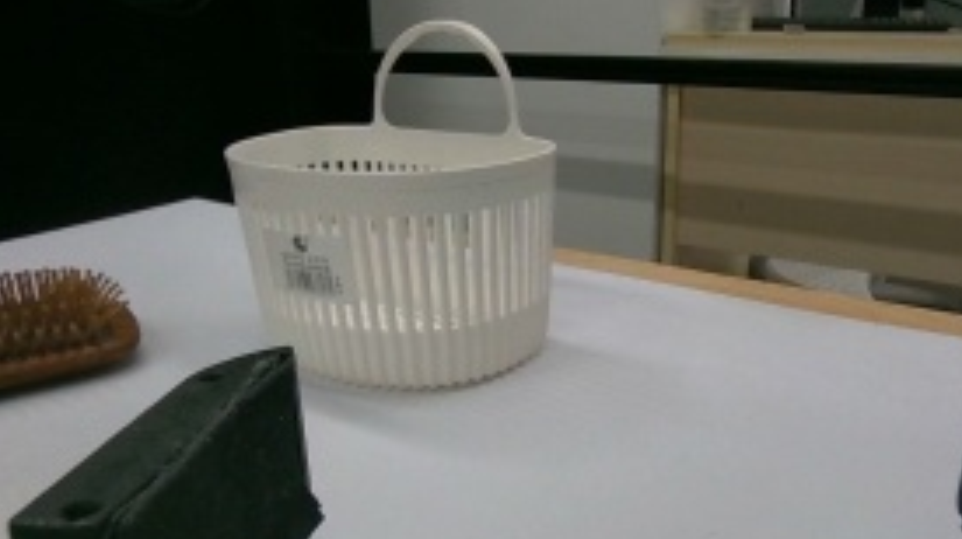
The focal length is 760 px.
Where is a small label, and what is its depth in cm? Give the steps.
Pixel: (309, 264)
Edge pixels: (309, 236), (309, 292)
Apparent span = 292 - 236 = 56 px
Real span ≈ 2.5 cm
Depth = focal length × real span / apparent span = 760 × 2.5 / 56 = 33.9 cm
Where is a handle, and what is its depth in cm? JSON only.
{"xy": [453, 26], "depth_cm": 37.4}
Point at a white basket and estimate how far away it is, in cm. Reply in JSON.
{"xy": [397, 218], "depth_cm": 30.7}
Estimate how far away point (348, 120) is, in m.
1.602
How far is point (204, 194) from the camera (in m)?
1.578
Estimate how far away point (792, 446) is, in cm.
30.0
